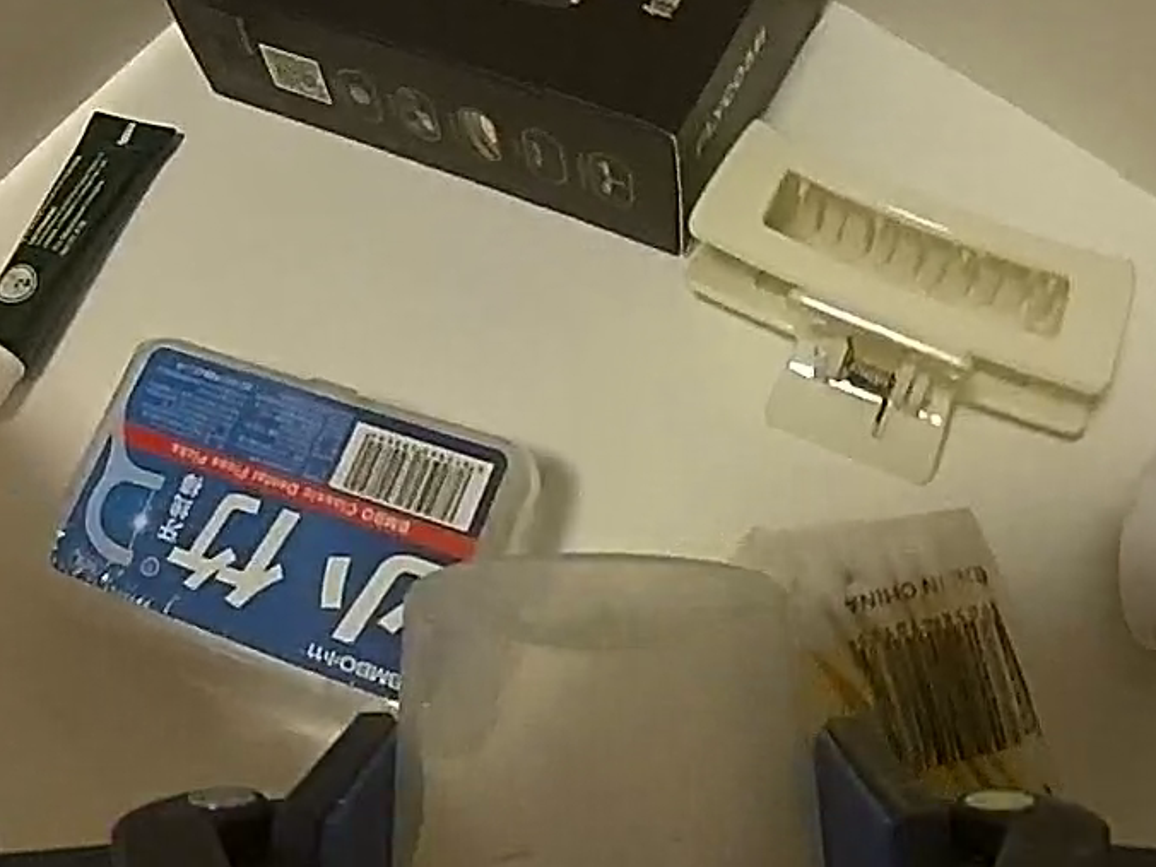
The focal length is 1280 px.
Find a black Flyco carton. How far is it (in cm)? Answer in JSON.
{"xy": [491, 23], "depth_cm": 24.5}
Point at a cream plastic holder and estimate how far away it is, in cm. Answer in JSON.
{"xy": [898, 296], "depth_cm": 23.5}
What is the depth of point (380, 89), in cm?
26.1
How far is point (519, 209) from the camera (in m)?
0.28
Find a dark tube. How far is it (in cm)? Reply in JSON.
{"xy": [60, 264], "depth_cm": 26.7}
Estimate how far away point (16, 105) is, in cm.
27.7
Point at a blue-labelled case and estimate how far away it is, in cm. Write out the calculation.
Location: (301, 505)
Endpoints: (237, 647), (335, 388)
Apparent span = √((335 − 237)² + (647 − 388)²) = 277 px
True span ≈ 5.0 cm
Distance from the camera = focal length × true span / apparent span = 1280 × 5.0 / 277 = 23.1 cm
